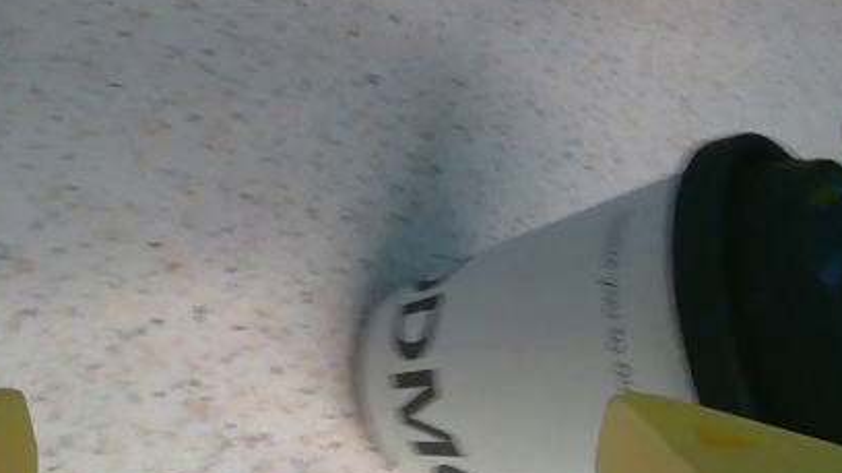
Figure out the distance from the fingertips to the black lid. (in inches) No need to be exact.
about 4 inches
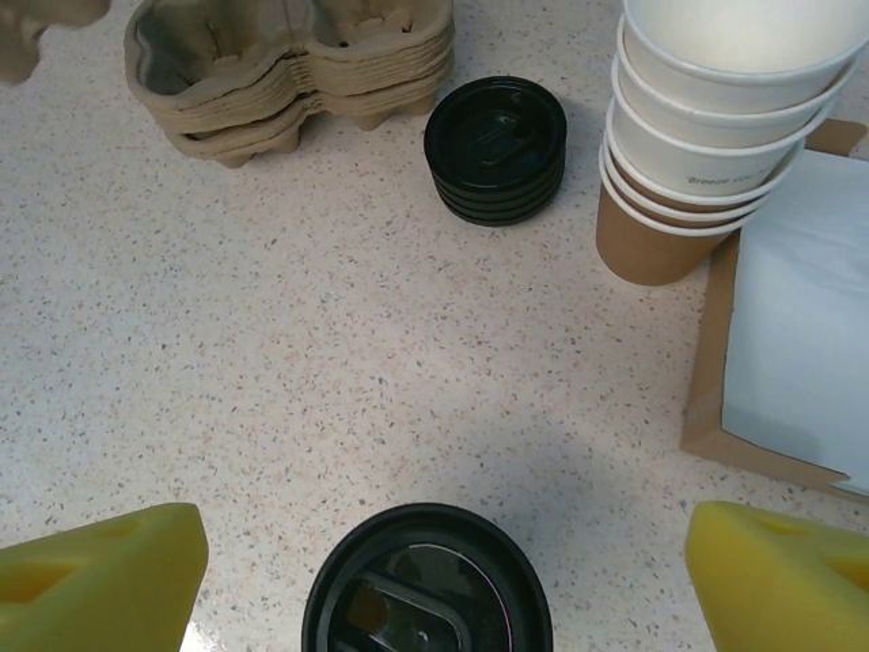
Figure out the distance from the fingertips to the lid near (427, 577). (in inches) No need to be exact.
about 4 inches
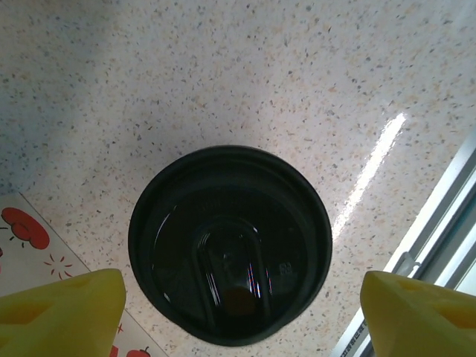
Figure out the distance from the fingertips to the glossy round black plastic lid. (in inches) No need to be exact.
about 1 inch
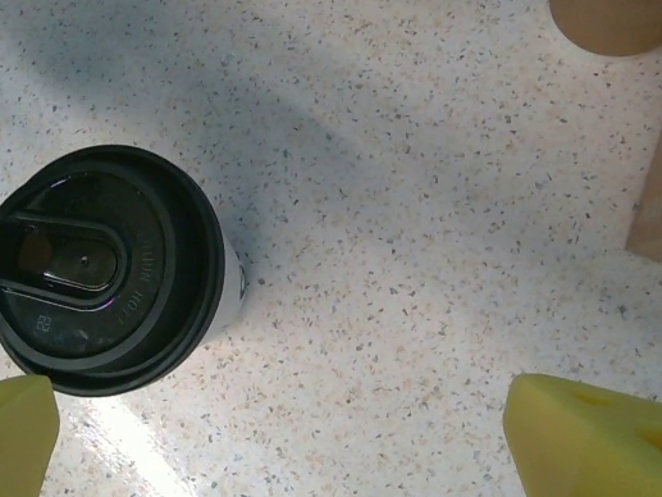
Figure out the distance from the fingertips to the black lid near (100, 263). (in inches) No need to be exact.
about 4 inches
